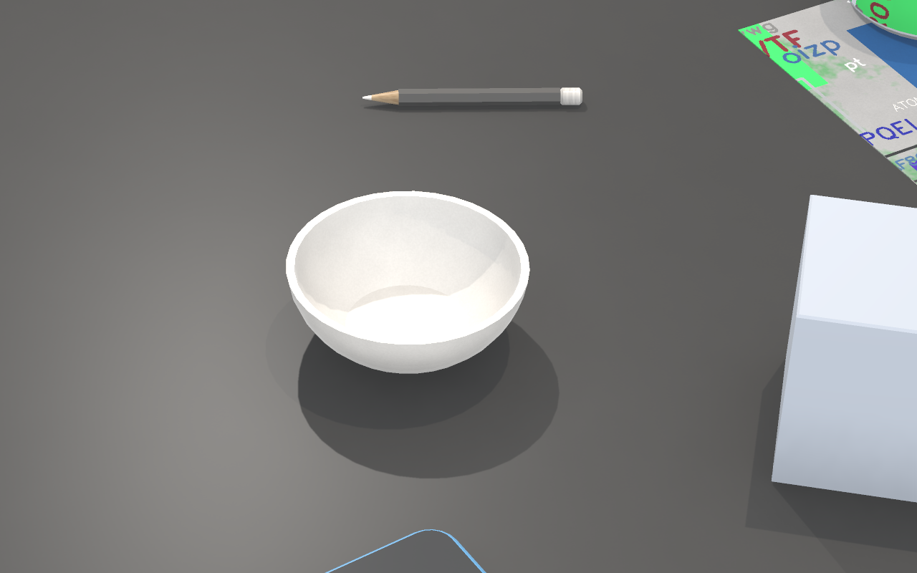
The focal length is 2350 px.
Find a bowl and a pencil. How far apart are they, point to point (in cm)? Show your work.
Bowl: pixel (407, 279), depth ≈ 87.3 cm
Pencil: pixel (481, 97), depth ≈ 96.5 cm
Offset across the image ≈ 8.0 cm
Depth offset = 96.5 − 87.3 = 9.2 cm
Distance = √(offset across the image² + depth offset²) = √(8.0² + 9.2²) = 12.2 cm
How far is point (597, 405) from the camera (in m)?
0.829
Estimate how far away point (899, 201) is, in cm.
92.6
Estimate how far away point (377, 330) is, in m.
0.852
